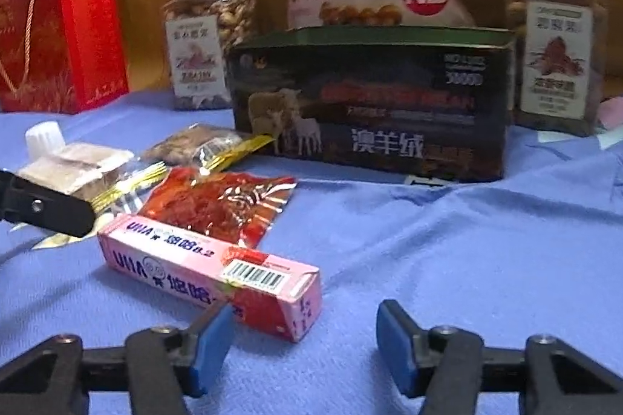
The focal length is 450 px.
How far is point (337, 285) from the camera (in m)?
0.19
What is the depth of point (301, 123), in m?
0.31
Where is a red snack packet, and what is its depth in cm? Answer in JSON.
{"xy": [218, 202], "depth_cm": 25.6}
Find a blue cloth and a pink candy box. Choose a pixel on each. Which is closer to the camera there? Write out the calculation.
Blue cloth: at (525, 251), depth ~ 19.8 cm
Pink candy box: at (211, 274), depth ~ 17.7 cm
Depths: 17.7 < 19.8
Closer to the camera: pink candy box
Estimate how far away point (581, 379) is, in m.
0.07
